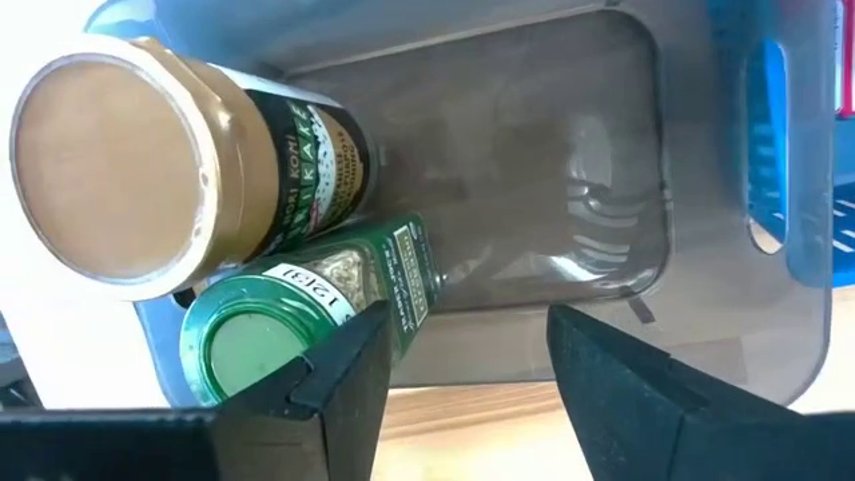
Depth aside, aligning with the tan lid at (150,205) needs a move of 7.3 cm left and 3.1 cm up.
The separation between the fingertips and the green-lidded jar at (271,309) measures 4.9 cm.
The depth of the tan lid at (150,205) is 9.6 cm.
